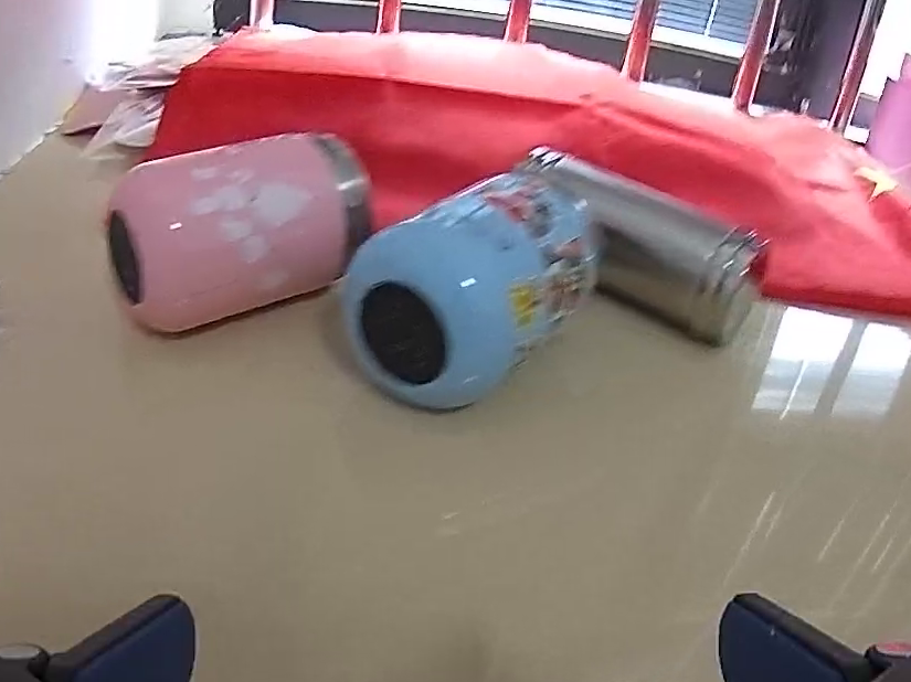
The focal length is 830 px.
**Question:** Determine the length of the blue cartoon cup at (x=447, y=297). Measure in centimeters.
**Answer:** about 12.3 centimeters

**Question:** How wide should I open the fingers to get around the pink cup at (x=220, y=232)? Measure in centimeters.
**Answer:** about 7.6 centimeters

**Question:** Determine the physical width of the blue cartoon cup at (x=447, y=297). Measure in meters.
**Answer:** about 0.074 meters

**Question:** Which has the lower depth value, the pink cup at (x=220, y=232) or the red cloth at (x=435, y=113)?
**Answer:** the pink cup

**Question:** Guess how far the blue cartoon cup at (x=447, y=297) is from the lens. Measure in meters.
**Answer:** about 0.315 meters

